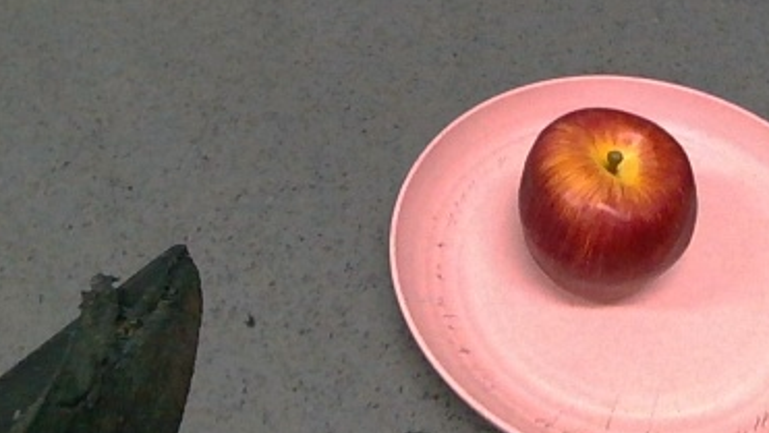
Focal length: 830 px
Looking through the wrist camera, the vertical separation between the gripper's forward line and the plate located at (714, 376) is 0.207 meters down.
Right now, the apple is 0.246 meters from the gripper tips.
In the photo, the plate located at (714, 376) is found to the right of the gripper.
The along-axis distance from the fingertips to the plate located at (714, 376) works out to 0.176 meters.
